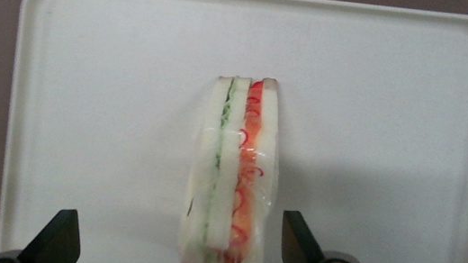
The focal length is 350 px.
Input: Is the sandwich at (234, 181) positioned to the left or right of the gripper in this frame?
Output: right
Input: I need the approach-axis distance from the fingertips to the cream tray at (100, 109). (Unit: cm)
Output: about 13.4 centimeters
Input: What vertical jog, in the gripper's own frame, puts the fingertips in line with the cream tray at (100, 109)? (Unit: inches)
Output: 1.0 inches up
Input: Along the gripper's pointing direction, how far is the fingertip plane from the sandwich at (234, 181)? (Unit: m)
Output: about 0.044 meters
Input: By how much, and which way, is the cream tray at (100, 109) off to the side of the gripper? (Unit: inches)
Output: 3.1 inches to the left
